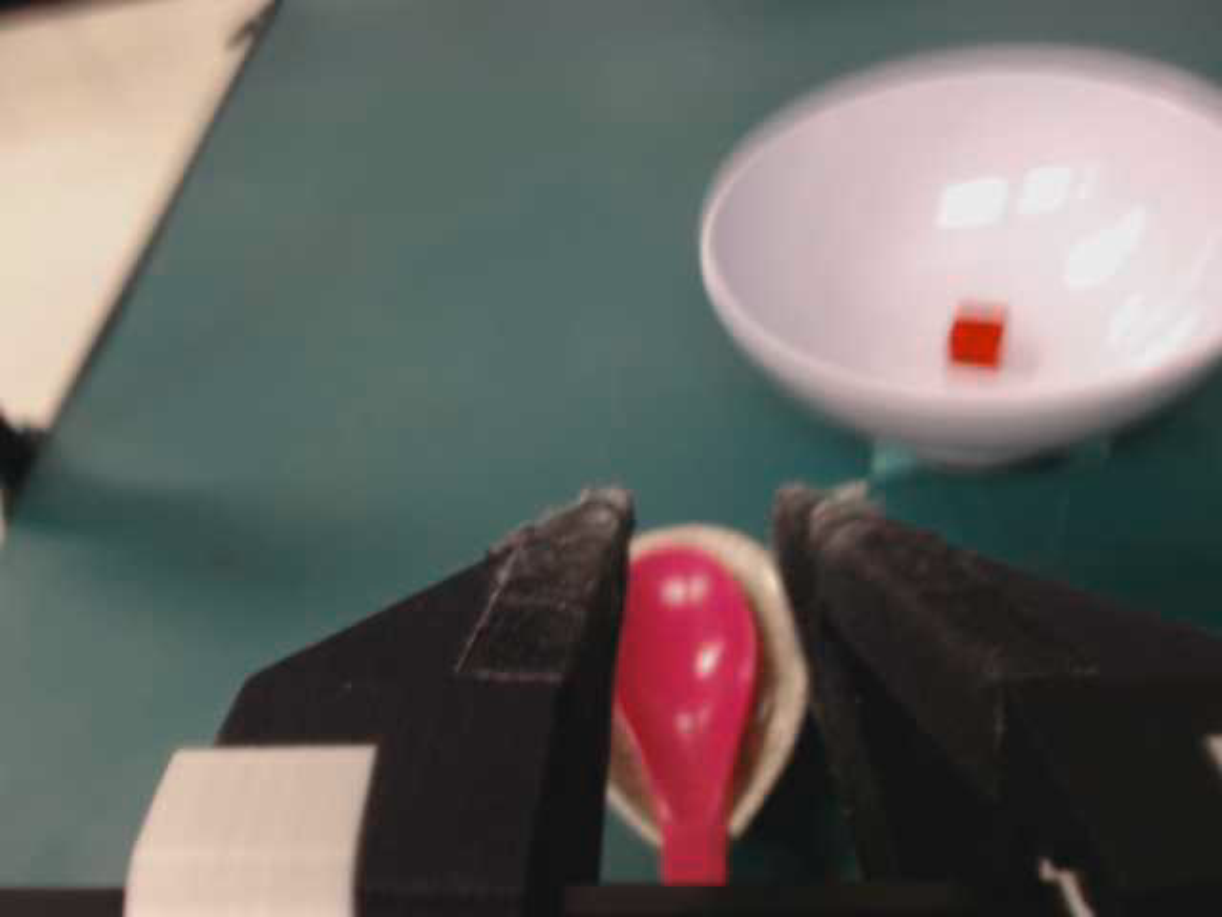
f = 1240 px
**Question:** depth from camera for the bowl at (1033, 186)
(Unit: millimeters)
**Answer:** around 384 mm

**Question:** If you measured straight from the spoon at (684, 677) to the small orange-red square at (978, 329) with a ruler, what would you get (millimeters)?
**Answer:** around 136 mm

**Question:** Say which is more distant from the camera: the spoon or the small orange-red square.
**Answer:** the small orange-red square

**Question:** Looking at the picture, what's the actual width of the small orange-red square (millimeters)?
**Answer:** around 14 mm

